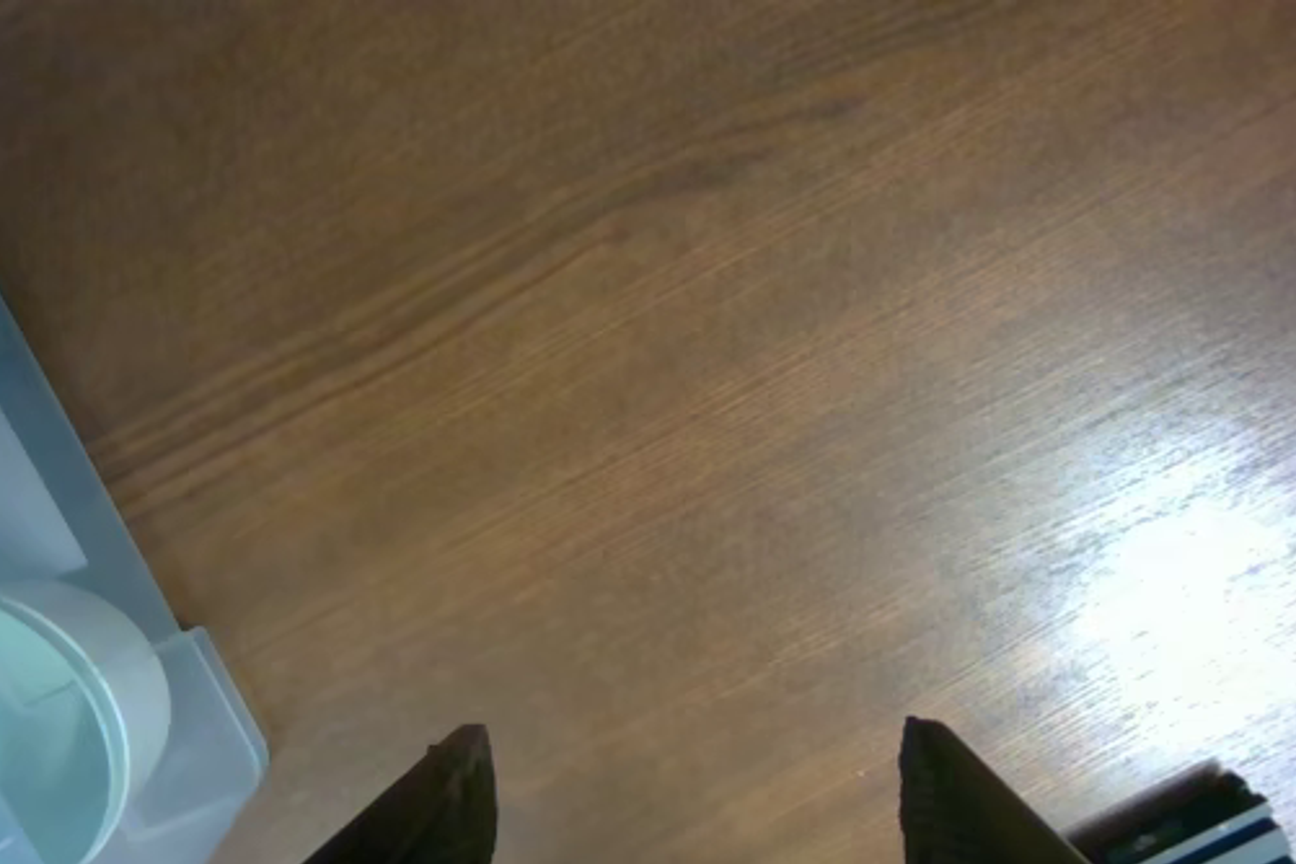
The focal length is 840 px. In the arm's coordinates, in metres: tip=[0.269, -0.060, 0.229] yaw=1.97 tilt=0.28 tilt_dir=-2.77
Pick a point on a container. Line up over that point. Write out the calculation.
Container: pixel (60, 748)
Going straight down, the gripper lands at: (676, 463)
Offset right in the image ≈ -0.242 m
Offset up in the image ≈ -0.112 m
Image right, in the arm's axes = (cos(yaw), sin(yaw)) = (cos(1.97), sin(1.97)) = (-0.389, 0.921)
Image up, in the arm's axes = (-sin(yaw), cos(yaw)) = (-0.921, -0.389)
Move = offset right × image right + offset up × image up = -0.242 × (-0.389, 0.921) + (-0.112) × (-0.921, -0.389) = (0.197, -0.179) m
Goal = tip + move = (0.269, -0.060) + (0.197, -0.179) = (0.466, -0.239) m
Length of the move = √(0.197² + (-0.179)²) = 0.266 m
Already lined up (within 0.02 m)? 0.266 ≥ 0.02, so no
